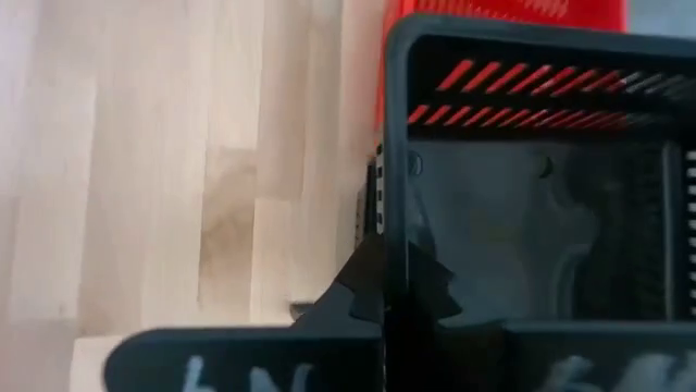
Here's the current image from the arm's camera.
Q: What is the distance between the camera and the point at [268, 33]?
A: 35.3 cm
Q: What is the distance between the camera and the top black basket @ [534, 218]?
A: 17.2 cm
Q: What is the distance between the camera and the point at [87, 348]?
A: 29.5 cm
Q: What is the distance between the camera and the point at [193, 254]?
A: 32.3 cm
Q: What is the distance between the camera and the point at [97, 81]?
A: 30.5 cm
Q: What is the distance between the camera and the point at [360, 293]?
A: 7.0 cm
